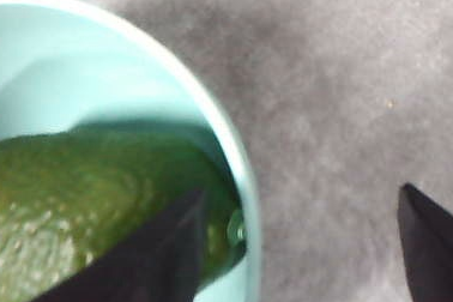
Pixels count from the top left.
Q: to get to the teal bowl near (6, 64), which way does the gripper go and how far on each axis
Reply in plain English.
A: 8.4 cm left, 1.9 cm up and 4.1 cm forward, relative to the hand.
